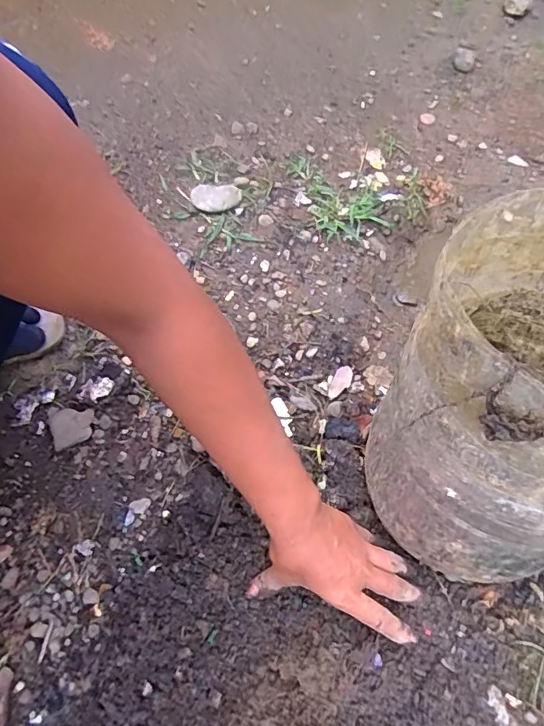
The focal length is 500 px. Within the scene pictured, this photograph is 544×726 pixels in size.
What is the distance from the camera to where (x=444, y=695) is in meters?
0.41

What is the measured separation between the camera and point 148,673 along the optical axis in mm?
394

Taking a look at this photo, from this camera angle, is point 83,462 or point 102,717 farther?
point 83,462

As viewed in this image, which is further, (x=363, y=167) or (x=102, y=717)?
(x=363, y=167)

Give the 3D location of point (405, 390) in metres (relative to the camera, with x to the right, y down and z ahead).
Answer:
(0.096, 0.020, 0.357)

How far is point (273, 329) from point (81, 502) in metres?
0.27

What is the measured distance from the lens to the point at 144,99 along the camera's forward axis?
766 millimetres

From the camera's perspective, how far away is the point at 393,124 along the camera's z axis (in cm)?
76.3

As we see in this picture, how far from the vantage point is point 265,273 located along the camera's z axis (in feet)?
2.02

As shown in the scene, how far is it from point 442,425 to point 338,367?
0.26 meters

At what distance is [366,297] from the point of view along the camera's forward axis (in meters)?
0.62

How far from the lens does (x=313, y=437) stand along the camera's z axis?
525mm

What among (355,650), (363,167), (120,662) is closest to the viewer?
(120,662)

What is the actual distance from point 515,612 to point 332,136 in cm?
65.5

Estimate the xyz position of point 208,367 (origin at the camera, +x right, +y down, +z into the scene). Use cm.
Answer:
(-3.9, 0.3, 30.4)

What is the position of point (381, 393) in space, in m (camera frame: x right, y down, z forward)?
(0.122, 0.034, 0.554)

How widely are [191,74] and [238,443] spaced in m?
0.70

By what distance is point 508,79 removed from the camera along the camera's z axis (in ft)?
2.74

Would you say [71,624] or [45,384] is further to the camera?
[45,384]

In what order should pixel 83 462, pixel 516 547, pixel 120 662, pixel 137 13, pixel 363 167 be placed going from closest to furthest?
pixel 516 547, pixel 120 662, pixel 83 462, pixel 363 167, pixel 137 13

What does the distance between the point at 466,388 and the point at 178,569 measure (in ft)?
0.97

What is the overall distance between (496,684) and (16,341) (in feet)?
1.87

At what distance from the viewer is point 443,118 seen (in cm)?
77.8
